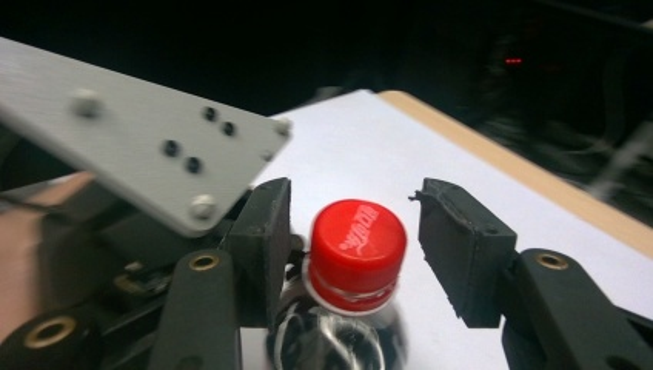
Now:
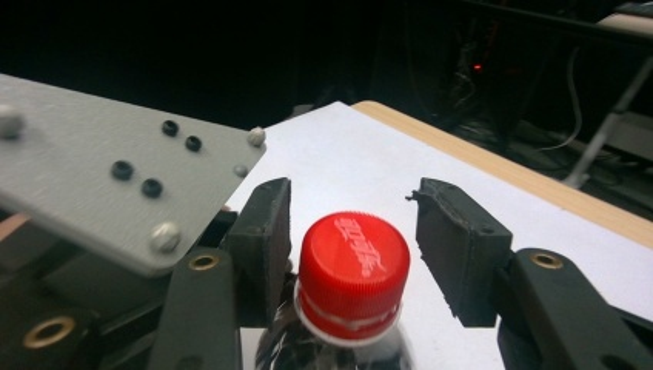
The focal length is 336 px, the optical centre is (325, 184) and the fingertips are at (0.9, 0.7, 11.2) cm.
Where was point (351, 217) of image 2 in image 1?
[359, 204]
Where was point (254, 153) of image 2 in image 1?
[280, 140]
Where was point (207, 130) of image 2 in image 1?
[240, 117]
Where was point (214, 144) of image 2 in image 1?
[246, 130]
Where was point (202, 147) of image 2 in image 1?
[235, 132]
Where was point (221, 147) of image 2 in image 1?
[251, 133]
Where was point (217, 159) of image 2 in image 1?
[248, 144]
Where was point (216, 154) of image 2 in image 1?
[247, 139]
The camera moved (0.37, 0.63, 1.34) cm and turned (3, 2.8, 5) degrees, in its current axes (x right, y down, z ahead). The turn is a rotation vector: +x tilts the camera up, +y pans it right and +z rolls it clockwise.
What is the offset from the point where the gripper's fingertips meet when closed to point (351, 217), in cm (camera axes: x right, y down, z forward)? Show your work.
Match in image 1: (359, 204)
Lens distortion: small
Corrected for the turn = (359, 204) rotated by (-3, -2.8, -5) degrees = (345, 219)
Parallax in x = 345 - 351 = -6 px, too small to triangulate
Depth ~ 8.9 cm
Right of the camera = (x - centre x) * depth / focal length = (351 - 325) * 8.9 / 336 = 0.7 cm
Down from the camera = (y - centre y) * depth / focal length = (217 - 184) * 8.9 / 336 = 0.9 cm
Offset = (right, down, depth) - fingertips = (0.7, 0.9, 8.9) - (0.9, 0.7, 11.2) = (-0.2, 0.2, -2.3) cm
Would the fingertips close on that exact spot? yes
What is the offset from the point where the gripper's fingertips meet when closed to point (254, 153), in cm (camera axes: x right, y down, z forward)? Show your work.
Match in image 1: (280, 140)
Lens distortion: small
Corrected for the turn = (280, 140) rotated by (-3, -2.8, -5) degrees = (261, 162)
Parallax in y = 162 - 153 = 9 px, too small to triangulate
Depth ~ 11.0 cm
Right of the camera = (x - centre x) * depth / focal length = (254 - 325) * 11.0 / 336 = -2.3 cm
Down from the camera = (y - centre y) * depth / focal length = (153 - 184) * 11.0 / 336 = -1.0 cm
Offset = (right, down, depth) - fingertips = (-2.3, -1.0, 11.0) - (0.9, 0.7, 11.2) = (-3.2, -1.7, -0.2) cm
Would the fingertips close on that exact spot? maybe
